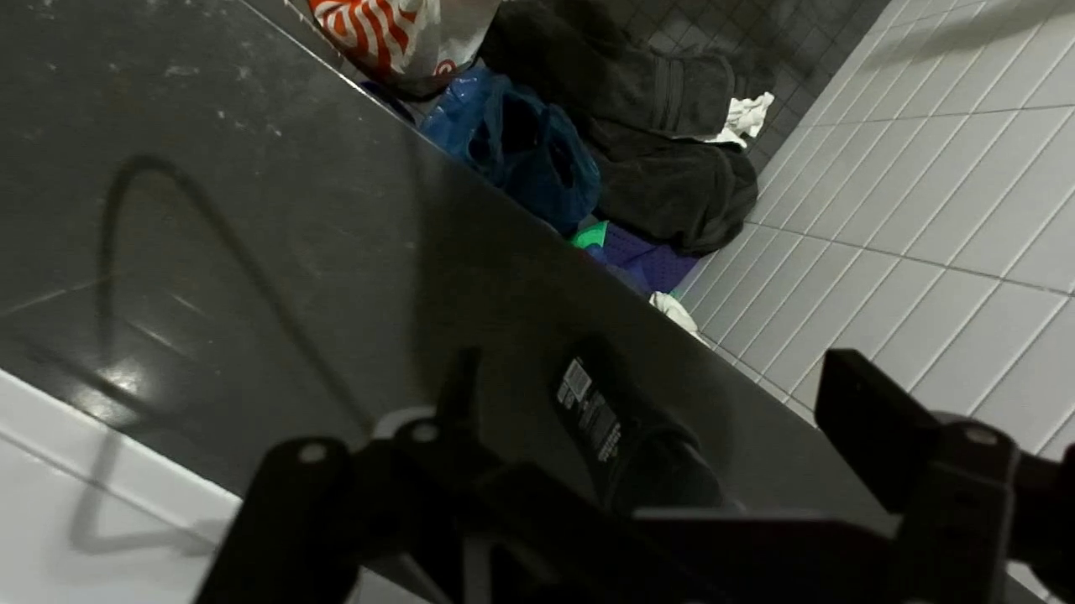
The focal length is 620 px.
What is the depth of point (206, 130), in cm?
28.2
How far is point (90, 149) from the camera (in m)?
0.278
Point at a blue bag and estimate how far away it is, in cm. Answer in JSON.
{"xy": [538, 159], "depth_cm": 99.0}
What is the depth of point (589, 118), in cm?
116.3
